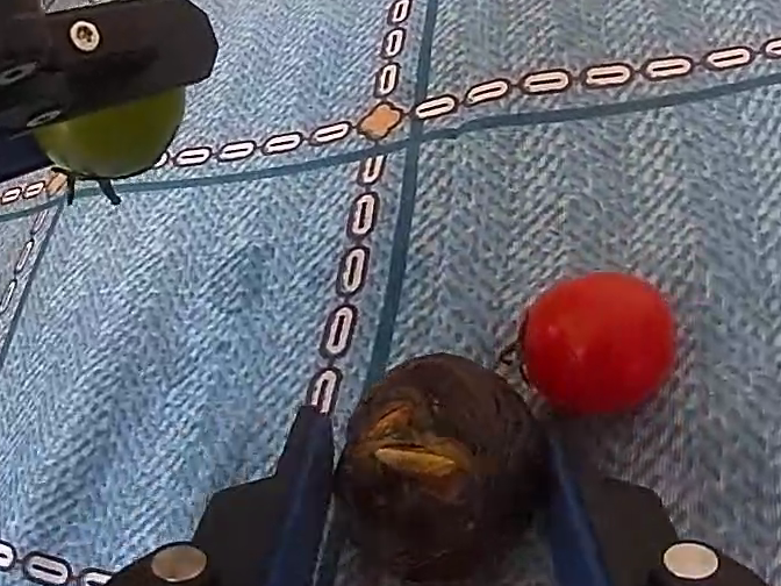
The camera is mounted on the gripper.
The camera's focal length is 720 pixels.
grip width for the dark brown fruit @ 438,477 - 3.4 centimeters
